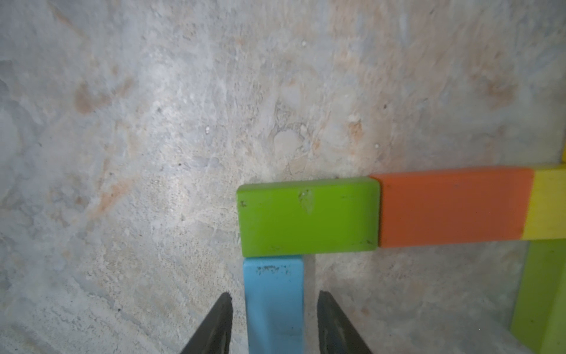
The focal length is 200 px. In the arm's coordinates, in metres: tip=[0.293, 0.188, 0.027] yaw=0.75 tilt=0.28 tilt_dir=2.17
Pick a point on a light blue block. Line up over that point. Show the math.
Light blue block: pixel (274, 275)
Spot straight below the gripper: (275, 300)
Offset right in the picture ~ 0.000 m
Offset up in the picture ~ 0.013 m
Picture right, in the arm's axes = (cos(yaw), sin(yaw)) = (cos(0.75), sin(0.75)) = (0.732, 0.682)
Picture up, in the arm's axes = (-sin(yaw), cos(yaw)) = (-0.682, 0.732)
Move = offset right * picture right + offset up * picture up = 0.000 * (0.732, 0.682) + 0.013 * (-0.682, 0.732) = (-0.009, 0.010) m
New position = tip + move = (0.293, 0.188) + (-0.009, 0.010) = (0.284, 0.198) m
Distance to move = sqrt((-0.009)**2 + 0.010**2) = 0.013 m
Lined up already (within 0.02 m)? 0.013 < 0.02, so yes
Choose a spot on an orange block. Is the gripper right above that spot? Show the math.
Orange block: pixel (453, 208)
Spot straight below the gripper: (275, 300)
Offset right in the picture ~ 0.076 m
Offset up in the picture ~ 0.044 m
Picture right, in the arm's axes = (cos(yaw), sin(yaw)) = (cos(0.75), sin(0.75)) = (0.732, 0.682)
Picture up, in the arm's axes = (-sin(yaw), cos(yaw)) = (-0.682, 0.732)
Move = offset right * picture right + offset up * picture up = 0.076 * (0.732, 0.682) + 0.044 * (-0.682, 0.732) = (0.026, 0.084) m
New position = tip + move = (0.293, 0.188) + (0.026, 0.084) = (0.319, 0.272) m
Distance to move = sqrt(0.026**2 + 0.084**2) = 0.088 m
Lined up (within 0.02 m)? 0.088 >= 0.02, so no
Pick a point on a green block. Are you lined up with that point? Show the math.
Green block: pixel (307, 217)
Spot straight below the gripper: (275, 300)
Offset right in the picture ~ 0.013 m
Offset up in the picture ~ 0.039 m
Picture right, in the arm's axes = (cos(yaw), sin(yaw)) = (cos(0.75), sin(0.75)) = (0.732, 0.682)
Picture up, in the arm's axes = (-sin(yaw), cos(yaw)) = (-0.682, 0.732)
Move = offset right * picture right + offset up * picture up = 0.013 * (0.732, 0.682) + 0.039 * (-0.682, 0.732) = (-0.017, 0.037) m
New position = tip + move = (0.293, 0.188) + (-0.017, 0.037) = (0.276, 0.225) m
Distance to move = sqrt((-0.017)**2 + 0.037**2) = 0.041 m
Lined up (within 0.02 m)? 0.041 >= 0.02, so no
